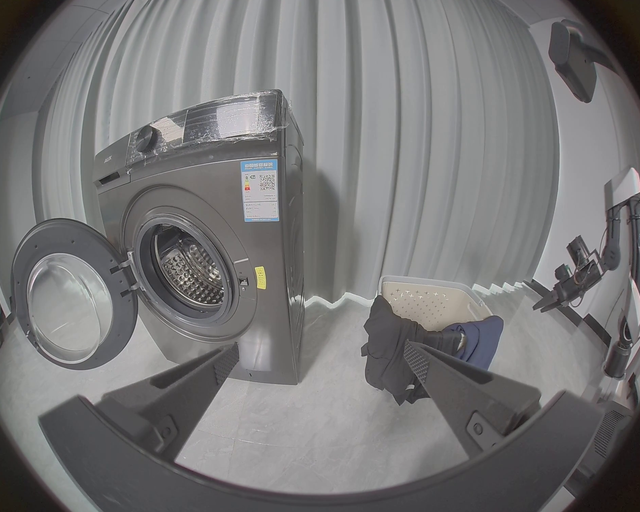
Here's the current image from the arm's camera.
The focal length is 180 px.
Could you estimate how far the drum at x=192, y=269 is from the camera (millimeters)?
656 millimeters

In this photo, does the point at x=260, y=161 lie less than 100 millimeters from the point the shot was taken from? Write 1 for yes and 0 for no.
0

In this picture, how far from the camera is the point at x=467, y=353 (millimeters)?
371 millimeters

